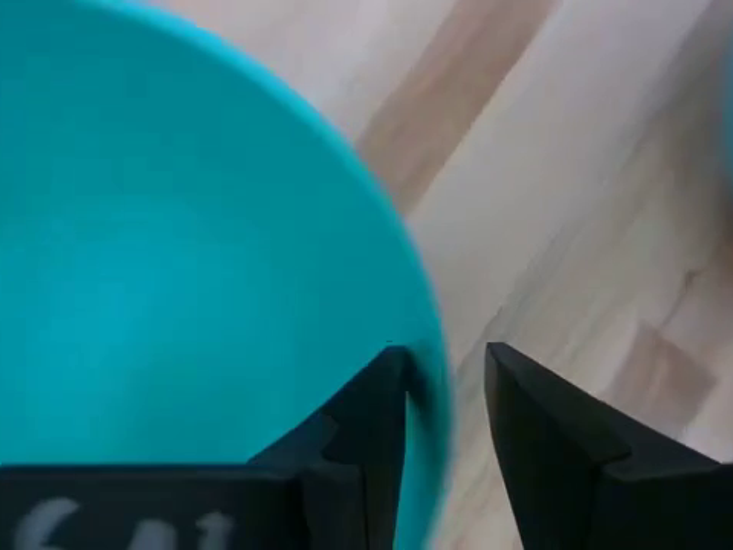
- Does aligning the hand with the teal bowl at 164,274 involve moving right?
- No
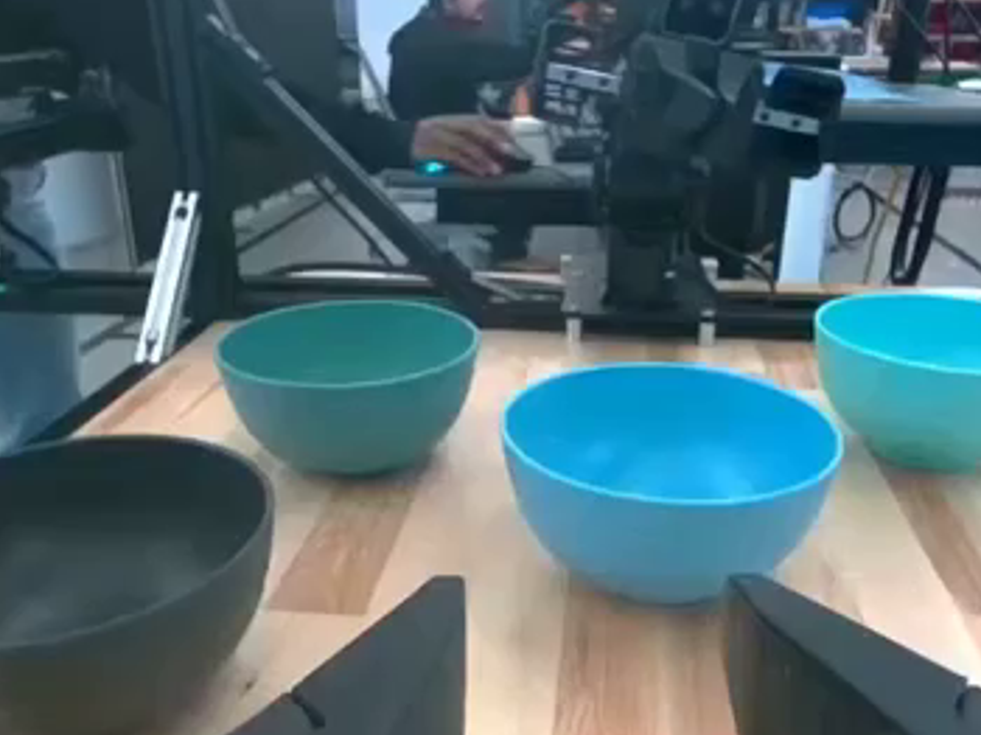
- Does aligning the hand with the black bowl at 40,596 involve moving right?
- No
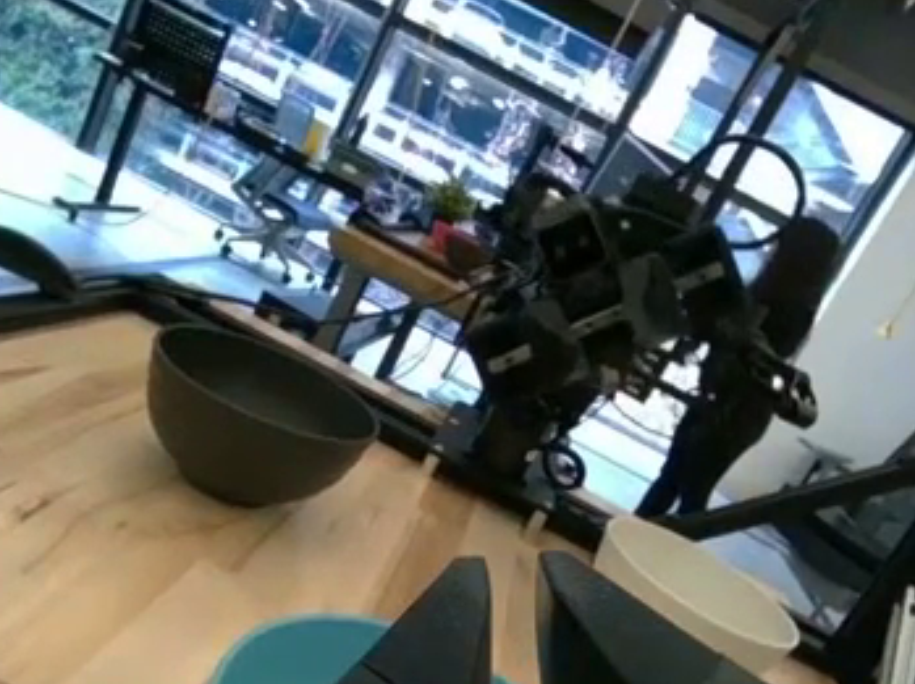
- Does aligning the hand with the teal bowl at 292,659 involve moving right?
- No
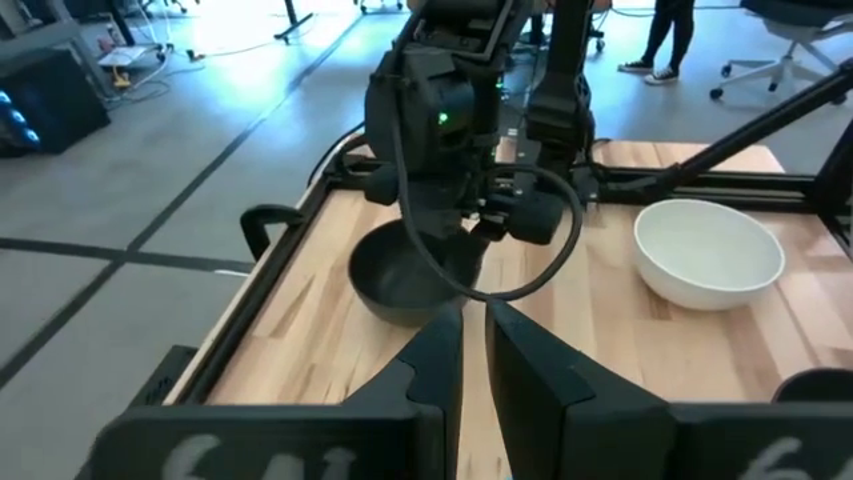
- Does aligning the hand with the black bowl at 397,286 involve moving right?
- No
